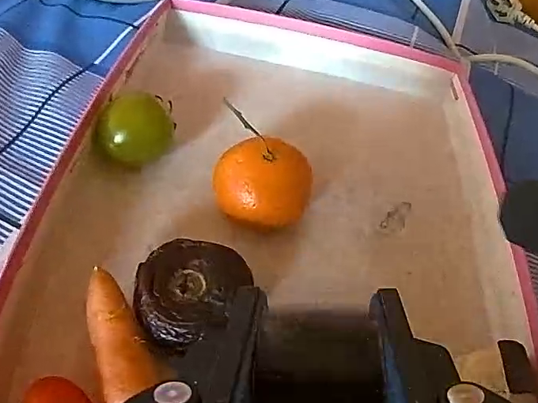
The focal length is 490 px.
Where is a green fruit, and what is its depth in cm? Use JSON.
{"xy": [134, 129], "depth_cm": 19.0}
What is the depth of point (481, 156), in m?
0.237
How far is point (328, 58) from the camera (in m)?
0.285
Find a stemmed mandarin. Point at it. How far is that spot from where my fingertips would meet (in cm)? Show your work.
Where the fingertips would meet: at (315, 300), depth ≈ 13.1 cm
Stemmed mandarin: at (263, 181), depth ≈ 18.4 cm
Forward = object depth − fingertip depth = 18.4 − 13.1 = 5.3 cm
Right of the fingertips ≈ -2.0 cm
Down from the fingertips ≈ -3.2 cm
Total distance = √(forward² + right² + down²) = √(5.3² + (-2.0)² + (-3.2)²) = 6.5 cm
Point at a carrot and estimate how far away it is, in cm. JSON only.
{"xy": [119, 347], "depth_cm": 13.1}
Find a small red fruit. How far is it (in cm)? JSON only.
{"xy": [59, 402], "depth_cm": 11.2}
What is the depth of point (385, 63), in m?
0.285
